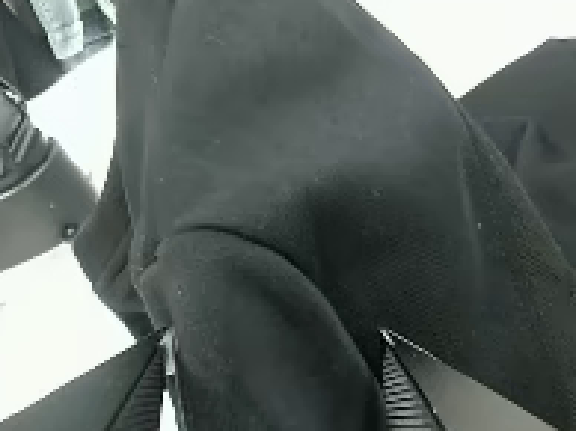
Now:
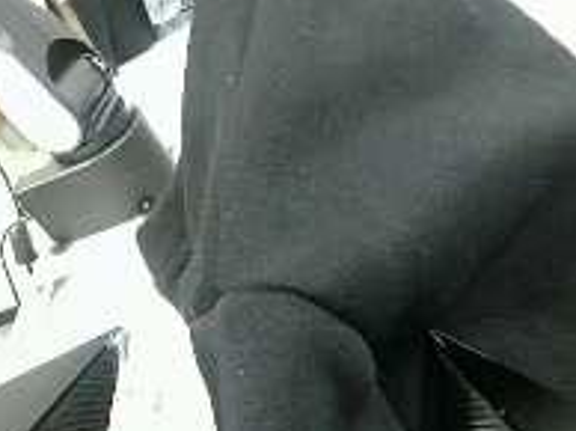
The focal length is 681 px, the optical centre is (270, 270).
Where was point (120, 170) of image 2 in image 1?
[41, 200]
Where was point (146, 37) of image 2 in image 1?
[53, 71]
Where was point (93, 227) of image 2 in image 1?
[18, 257]
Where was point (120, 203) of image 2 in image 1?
[44, 232]
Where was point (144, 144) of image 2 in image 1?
[63, 172]
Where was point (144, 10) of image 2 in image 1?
[48, 46]
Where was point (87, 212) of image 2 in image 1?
[12, 242]
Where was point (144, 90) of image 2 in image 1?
[55, 123]
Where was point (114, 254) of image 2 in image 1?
[42, 280]
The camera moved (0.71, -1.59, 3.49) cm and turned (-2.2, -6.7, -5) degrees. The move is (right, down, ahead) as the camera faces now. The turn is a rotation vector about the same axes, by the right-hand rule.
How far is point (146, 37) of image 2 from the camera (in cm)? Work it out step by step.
Match in image 1: (53, 71)
Lens distortion: small
With the camera's turn undone = (53, 71) rotated by (2.2, 6.7, 5) degrees = (155, 34)
Disparity in x = 155 - 146 = 9 px, too small to triangulate
Depth ≈ 112.3 cm
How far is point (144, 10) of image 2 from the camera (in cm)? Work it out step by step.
Match in image 1: (48, 46)
Lens distortion: small
With the camera's turn undone = (48, 46) rotated by (2.2, 6.7, 5) degrees = (152, 9)
Disparity in x = 152 - 144 = 8 px, too small to triangulate
Depth ≈ 111.1 cm
